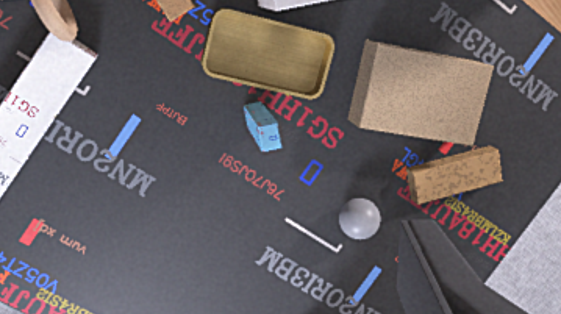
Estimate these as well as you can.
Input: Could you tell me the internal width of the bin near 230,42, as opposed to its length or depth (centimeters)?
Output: 4.4
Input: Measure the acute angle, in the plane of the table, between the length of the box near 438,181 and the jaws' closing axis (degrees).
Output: 12
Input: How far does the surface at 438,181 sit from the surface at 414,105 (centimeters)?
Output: 7.4
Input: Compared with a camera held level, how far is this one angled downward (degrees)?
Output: 71
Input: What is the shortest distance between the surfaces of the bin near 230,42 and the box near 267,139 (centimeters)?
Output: 1.2
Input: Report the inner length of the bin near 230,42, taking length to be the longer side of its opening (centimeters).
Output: 8.6
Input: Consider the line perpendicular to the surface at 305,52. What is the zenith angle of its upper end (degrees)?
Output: 0
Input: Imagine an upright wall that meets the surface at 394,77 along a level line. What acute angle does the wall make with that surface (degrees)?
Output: 90
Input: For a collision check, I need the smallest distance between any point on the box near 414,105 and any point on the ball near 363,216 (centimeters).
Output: 5.8
